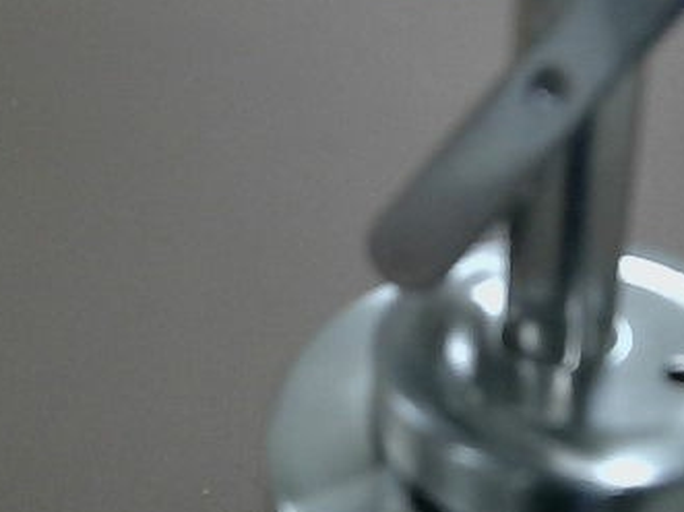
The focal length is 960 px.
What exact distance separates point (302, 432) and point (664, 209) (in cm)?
23.9

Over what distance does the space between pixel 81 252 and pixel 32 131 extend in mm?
83

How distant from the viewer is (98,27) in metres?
0.473

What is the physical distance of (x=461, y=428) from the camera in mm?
153

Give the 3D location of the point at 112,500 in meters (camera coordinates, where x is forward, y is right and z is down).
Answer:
(0.271, -0.063, 0.068)

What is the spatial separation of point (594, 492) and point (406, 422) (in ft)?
0.108

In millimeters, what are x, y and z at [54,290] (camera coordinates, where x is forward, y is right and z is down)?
(335, -97, 12)

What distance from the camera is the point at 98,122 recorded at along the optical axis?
412 mm

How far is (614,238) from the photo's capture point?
14.4cm

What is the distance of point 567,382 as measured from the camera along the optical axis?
0.155 metres

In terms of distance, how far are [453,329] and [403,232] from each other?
0.109ft

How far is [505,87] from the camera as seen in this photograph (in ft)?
0.424

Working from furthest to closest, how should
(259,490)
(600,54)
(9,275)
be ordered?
(9,275)
(259,490)
(600,54)

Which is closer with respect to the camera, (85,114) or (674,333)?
(674,333)

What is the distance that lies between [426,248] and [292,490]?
56mm

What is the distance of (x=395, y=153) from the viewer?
0.397 m

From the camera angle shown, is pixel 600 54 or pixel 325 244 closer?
pixel 600 54

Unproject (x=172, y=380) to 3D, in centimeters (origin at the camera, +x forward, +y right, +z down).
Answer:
(30.3, -5.2, 3.9)

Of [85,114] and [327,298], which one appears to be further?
[85,114]

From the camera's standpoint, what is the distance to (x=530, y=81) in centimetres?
12.7

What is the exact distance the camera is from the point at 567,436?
148mm

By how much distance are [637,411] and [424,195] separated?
1.98 inches

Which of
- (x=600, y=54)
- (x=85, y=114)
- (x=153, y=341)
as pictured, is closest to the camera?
(x=600, y=54)
